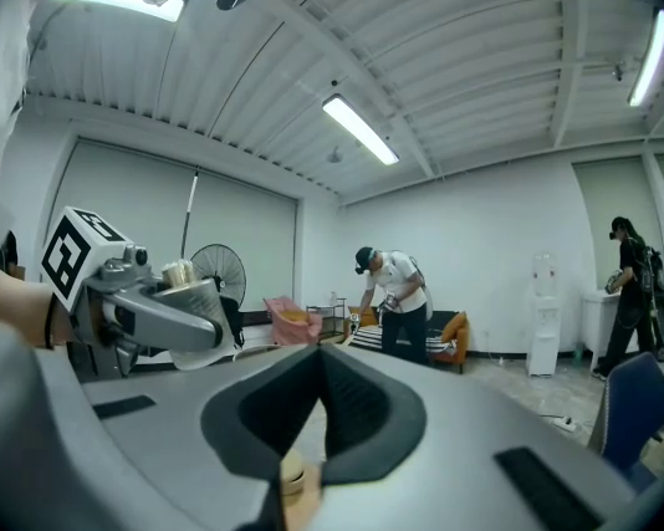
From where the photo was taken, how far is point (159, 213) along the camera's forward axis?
1734 mm

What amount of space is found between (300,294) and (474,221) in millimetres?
2960

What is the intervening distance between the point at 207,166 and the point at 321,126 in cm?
163.4

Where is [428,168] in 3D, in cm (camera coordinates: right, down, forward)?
(143.0, -140.0, 236.8)

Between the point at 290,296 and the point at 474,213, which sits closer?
the point at 474,213

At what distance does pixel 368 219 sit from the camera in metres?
3.548

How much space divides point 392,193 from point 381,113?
5.572 ft

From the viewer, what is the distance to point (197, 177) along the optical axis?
6.714 feet

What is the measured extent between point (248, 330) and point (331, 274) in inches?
71.98

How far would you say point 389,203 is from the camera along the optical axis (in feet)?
10.730

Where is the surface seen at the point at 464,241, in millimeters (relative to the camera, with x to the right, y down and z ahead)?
(1952, -319, 2425)

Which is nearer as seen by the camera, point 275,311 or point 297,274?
point 275,311

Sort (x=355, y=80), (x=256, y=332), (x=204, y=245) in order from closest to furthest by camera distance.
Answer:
(x=355, y=80) < (x=204, y=245) < (x=256, y=332)

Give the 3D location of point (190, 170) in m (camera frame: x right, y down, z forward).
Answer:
(-1.926, -1.263, 1.974)

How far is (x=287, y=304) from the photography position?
2874 mm

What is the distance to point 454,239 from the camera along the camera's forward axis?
252.2cm

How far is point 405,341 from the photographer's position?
2272 mm

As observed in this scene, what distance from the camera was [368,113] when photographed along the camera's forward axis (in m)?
1.693

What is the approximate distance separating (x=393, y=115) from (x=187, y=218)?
2.709 meters

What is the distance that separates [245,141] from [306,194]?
55.52 inches

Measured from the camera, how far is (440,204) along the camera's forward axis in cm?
266.1

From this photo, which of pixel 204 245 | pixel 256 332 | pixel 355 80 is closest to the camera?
pixel 355 80

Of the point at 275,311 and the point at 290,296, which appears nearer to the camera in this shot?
the point at 275,311
